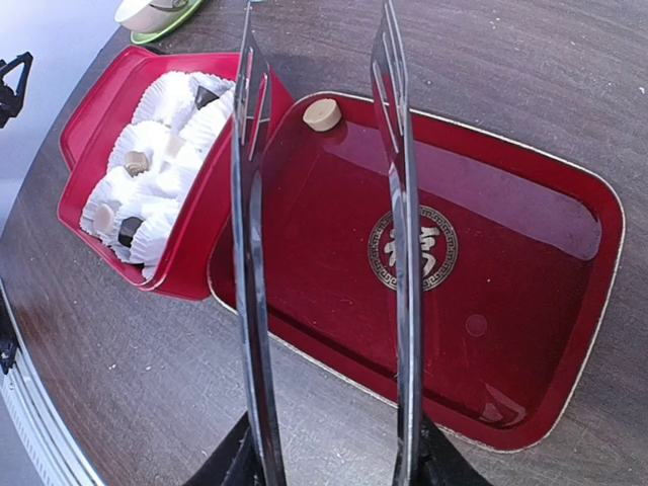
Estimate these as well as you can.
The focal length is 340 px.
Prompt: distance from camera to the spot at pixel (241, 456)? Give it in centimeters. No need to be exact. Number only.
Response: 7

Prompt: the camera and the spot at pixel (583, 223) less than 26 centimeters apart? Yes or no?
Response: yes

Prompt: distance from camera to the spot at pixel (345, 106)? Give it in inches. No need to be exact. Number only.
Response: 9

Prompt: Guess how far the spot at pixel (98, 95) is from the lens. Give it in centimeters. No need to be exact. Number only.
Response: 41

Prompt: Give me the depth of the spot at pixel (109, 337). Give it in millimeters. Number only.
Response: 273

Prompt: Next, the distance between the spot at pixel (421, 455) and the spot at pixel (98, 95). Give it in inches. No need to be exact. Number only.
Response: 23

